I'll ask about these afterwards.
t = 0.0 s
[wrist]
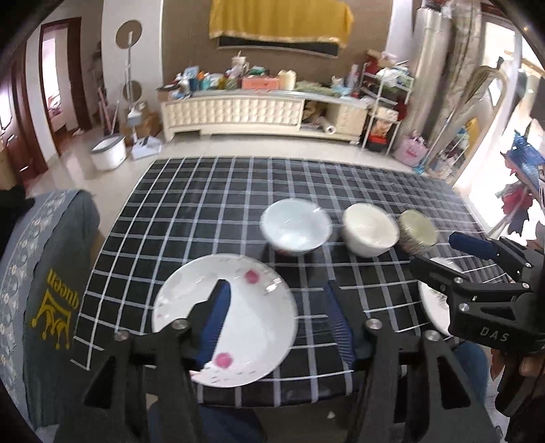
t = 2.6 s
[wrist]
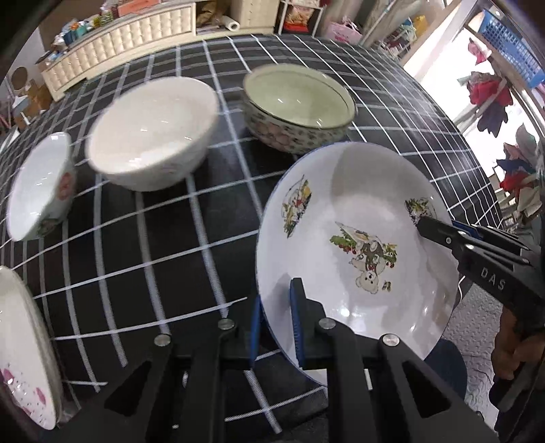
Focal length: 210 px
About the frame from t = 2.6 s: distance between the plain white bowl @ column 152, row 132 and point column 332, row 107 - 181 millimetres
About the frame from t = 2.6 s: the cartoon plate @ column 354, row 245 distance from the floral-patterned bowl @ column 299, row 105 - 160 millimetres
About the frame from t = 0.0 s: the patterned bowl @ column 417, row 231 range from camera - 415 millimetres
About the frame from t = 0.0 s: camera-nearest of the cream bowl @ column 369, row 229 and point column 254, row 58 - The cream bowl @ column 369, row 229
